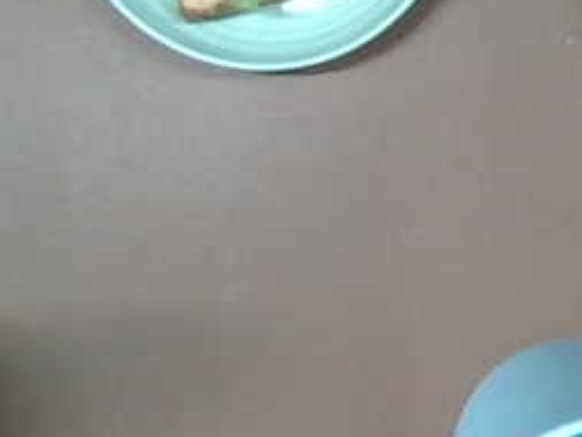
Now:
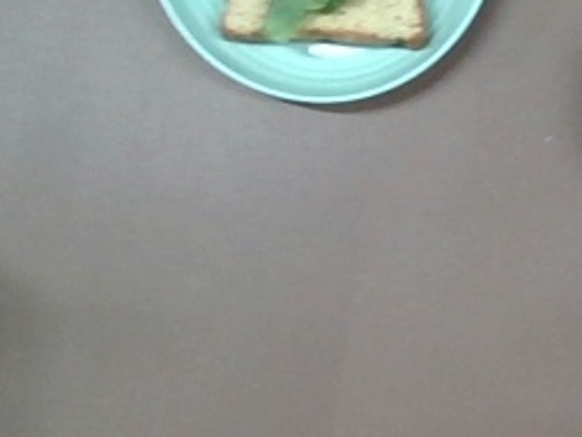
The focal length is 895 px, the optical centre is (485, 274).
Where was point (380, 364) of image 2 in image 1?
[448, 333]
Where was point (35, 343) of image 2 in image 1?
[79, 401]
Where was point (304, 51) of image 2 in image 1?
[279, 12]
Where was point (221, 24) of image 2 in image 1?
[180, 5]
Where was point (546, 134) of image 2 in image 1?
[567, 36]
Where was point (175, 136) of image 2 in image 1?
[164, 143]
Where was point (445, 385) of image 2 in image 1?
[523, 338]
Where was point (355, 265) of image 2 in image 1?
[394, 234]
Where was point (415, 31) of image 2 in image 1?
out of view
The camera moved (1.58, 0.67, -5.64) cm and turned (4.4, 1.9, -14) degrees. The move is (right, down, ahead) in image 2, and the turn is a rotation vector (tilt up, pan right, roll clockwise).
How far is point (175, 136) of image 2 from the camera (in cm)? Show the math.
Same point in image 1: (164, 143)
Lens distortion: small
With the camera's turn undone = (164, 143) rotated by (-4.4, -1.9, 14) degrees = (167, 134)
Disparity in x = 167 - 175 = -8 px, too small to triangulate
Estimated depth: about 52.9 cm
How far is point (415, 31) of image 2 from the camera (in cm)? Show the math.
Same point in image 1: out of view, so can't triangulate
Estimated depth: about 50.4 cm
